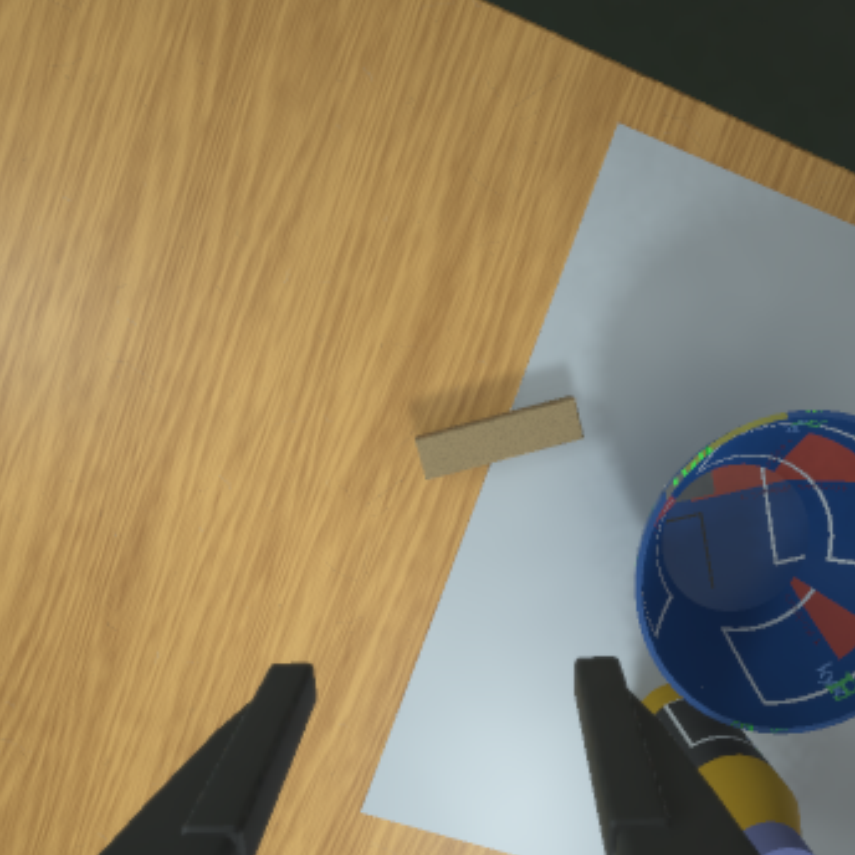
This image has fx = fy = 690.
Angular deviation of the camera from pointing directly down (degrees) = 6
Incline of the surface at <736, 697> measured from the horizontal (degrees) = 68
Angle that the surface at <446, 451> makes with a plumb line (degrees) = 90
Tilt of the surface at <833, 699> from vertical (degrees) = 18
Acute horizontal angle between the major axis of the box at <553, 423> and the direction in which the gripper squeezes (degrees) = 13
